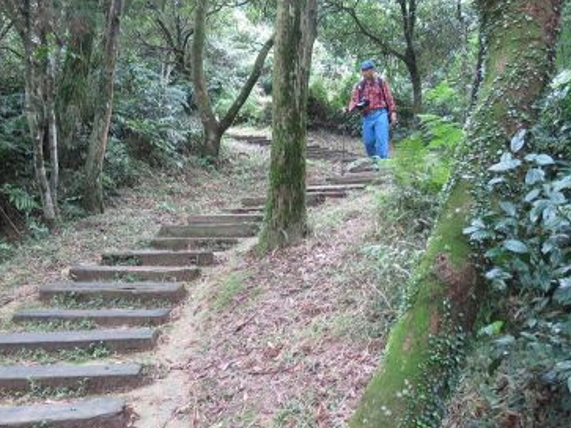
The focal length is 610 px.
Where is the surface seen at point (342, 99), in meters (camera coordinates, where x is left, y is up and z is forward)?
(-1.59, 3.24, 17.76)

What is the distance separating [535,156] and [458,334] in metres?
0.85

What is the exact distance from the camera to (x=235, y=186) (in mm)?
11711

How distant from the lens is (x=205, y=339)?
5.24 m

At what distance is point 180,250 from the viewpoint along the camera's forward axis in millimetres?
7326

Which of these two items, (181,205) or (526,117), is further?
(181,205)

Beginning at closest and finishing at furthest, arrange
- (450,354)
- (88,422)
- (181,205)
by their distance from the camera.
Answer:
(450,354) < (88,422) < (181,205)

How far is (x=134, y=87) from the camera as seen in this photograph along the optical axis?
39.9 feet

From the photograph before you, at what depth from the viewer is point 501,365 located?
10.4 ft

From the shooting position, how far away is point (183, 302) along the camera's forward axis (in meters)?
6.09

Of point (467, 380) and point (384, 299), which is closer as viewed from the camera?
point (467, 380)

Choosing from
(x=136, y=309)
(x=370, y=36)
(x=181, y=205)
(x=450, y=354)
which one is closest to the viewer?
(x=450, y=354)

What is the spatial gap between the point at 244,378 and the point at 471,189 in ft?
7.35

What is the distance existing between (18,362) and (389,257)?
125 inches

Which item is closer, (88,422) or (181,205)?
(88,422)

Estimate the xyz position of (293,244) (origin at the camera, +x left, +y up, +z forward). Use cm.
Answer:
(-8, -33, 642)

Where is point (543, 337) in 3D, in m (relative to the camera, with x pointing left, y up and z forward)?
(-1.14, -0.55, 2.75)

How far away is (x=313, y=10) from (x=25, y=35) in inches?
145

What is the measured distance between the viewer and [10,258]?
750 centimetres

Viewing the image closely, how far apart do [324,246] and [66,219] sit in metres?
4.38

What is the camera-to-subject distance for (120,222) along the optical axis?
875 cm

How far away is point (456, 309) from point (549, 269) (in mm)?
417

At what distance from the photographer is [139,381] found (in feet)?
15.1
